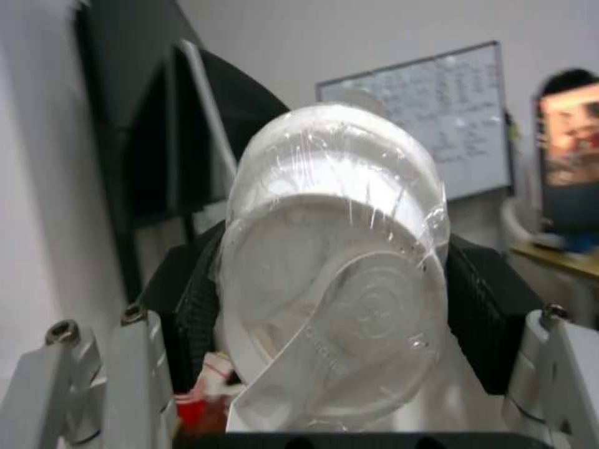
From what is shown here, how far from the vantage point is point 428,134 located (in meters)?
2.446

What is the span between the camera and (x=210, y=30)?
8.021 feet

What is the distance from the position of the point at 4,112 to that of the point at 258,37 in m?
2.126

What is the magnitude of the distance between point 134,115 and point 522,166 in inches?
113.39

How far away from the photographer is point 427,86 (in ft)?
7.888

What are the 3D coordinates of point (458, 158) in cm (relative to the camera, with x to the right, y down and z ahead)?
(131.2, -41.9, 250.1)

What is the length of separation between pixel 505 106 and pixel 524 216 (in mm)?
990

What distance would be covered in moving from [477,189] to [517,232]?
87.3 centimetres

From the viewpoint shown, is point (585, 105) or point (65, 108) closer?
point (65, 108)

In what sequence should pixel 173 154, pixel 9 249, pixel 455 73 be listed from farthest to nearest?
pixel 455 73 > pixel 173 154 > pixel 9 249

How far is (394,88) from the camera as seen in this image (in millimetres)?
2389

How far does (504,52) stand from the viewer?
8.222 feet

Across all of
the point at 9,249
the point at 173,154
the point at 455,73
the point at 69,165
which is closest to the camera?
the point at 9,249

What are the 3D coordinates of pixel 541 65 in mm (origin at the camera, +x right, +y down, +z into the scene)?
(2025, -1012, 2523)

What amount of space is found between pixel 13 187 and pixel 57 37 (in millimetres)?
318

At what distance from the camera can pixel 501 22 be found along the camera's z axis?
248.7 cm

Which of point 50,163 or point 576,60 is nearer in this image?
point 50,163

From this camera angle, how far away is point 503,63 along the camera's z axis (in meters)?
2.516

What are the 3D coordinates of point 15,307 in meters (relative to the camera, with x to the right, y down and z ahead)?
(-0.598, 0.127, 0.629)

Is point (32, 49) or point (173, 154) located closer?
point (32, 49)

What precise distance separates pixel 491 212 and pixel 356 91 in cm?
151.9

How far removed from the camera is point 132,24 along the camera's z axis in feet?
2.704

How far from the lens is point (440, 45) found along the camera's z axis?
249.3 centimetres
